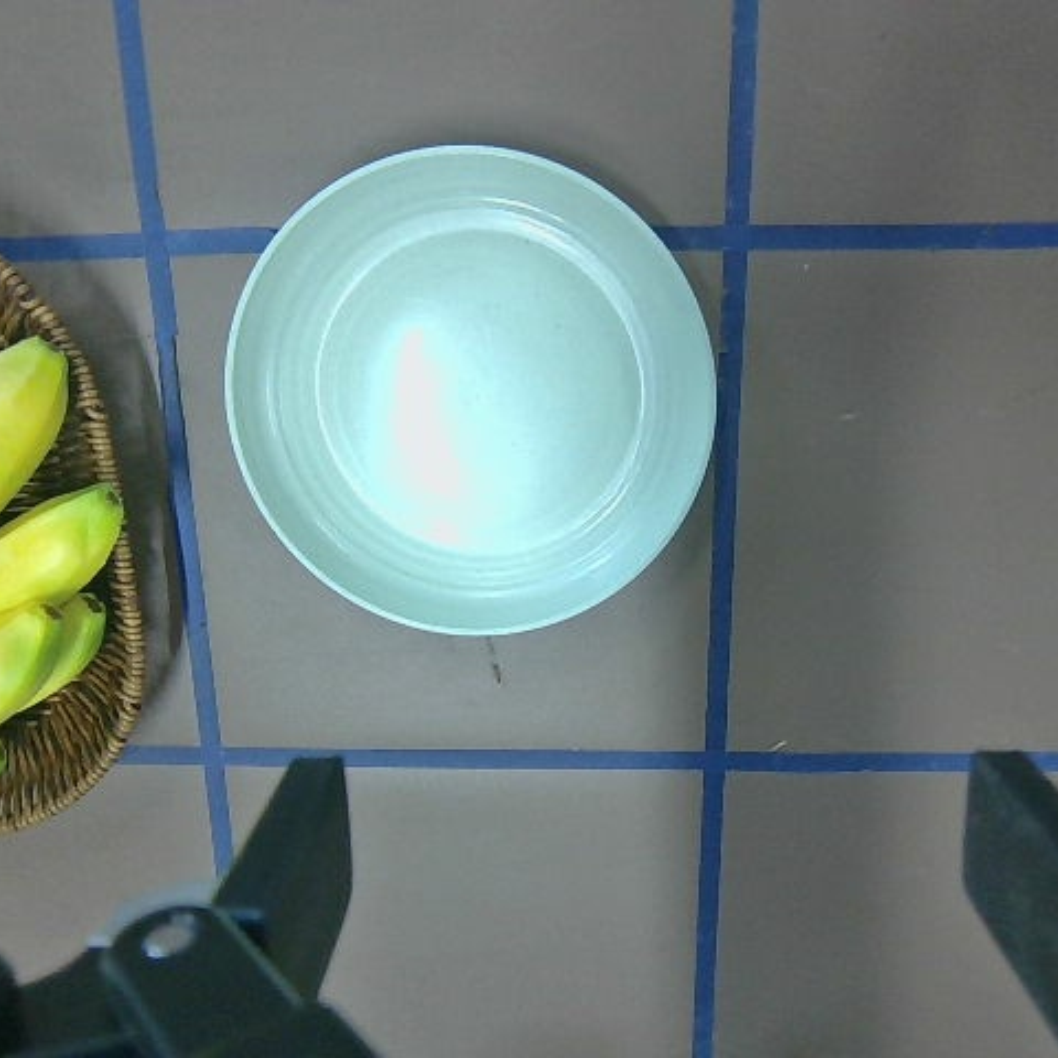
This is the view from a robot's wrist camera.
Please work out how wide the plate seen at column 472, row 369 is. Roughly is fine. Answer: Maybe 20cm.
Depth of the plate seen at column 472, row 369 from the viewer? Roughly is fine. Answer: The camera is 43cm from the plate seen at column 472, row 369.
